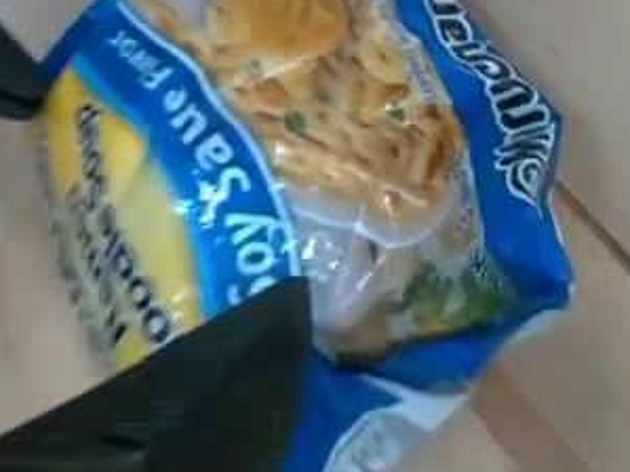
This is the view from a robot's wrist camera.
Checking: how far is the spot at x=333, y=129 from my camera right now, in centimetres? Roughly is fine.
Depth: 13 centimetres.
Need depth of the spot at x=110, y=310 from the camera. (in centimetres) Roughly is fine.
Roughly 15 centimetres from the viewpoint.
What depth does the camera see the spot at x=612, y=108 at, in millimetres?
Looks like 132 millimetres.
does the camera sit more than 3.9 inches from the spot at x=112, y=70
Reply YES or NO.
YES
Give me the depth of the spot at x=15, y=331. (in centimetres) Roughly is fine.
About 23 centimetres from the camera.
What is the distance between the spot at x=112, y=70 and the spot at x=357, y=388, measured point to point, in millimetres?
It's about 86 millimetres.
